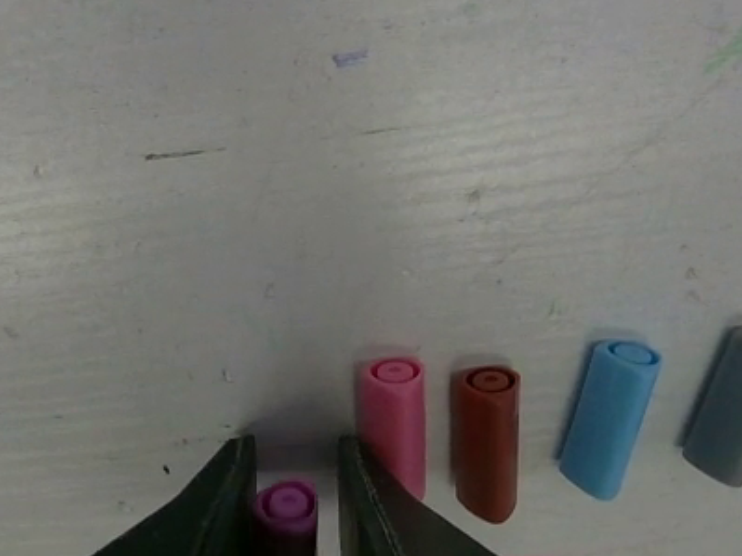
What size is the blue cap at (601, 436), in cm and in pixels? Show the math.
Actual size ≈ 3.1 cm
Edge pixels: (585, 490), (631, 343)
Size in the image = √((631 - 585)² + (490 - 343)²) = 154 px
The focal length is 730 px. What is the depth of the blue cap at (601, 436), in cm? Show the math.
Distance from the camera = focal length · actual size / size in the image = 730 · 3.1 / 154 = 14.7 cm
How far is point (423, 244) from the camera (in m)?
0.130
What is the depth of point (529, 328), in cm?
13.8
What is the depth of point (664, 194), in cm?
12.7
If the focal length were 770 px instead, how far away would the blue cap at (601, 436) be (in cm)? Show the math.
Distance from the camera = focal length · actual size / size in the image = 770 · 3.1 / 154 = 15.5 cm
